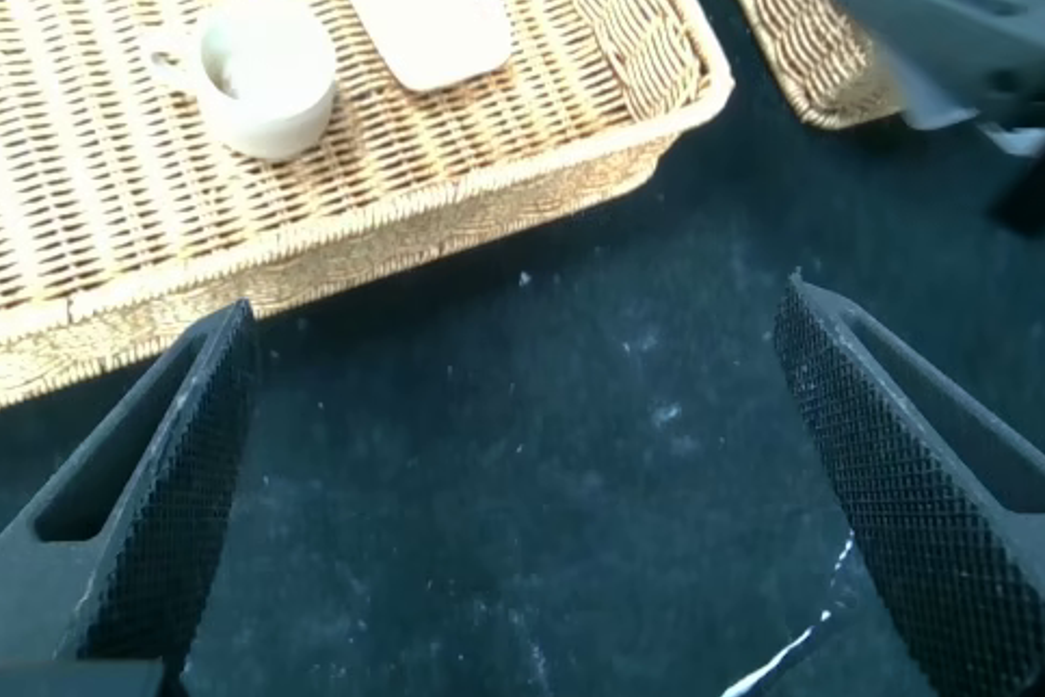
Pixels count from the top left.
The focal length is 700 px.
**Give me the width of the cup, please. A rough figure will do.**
6 centimeters

